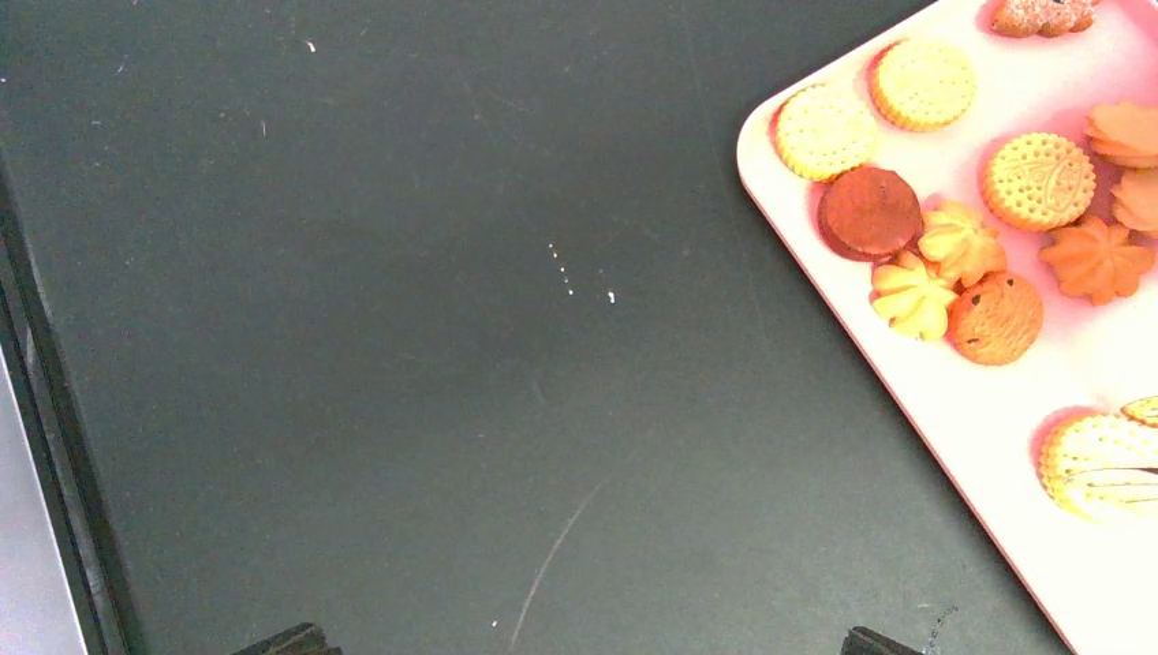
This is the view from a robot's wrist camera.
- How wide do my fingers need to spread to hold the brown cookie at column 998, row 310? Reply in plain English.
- I'd estimate 43 mm.
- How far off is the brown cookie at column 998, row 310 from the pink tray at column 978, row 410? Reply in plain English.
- roughly 46 mm
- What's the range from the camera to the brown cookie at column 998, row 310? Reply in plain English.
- 260 mm or so.
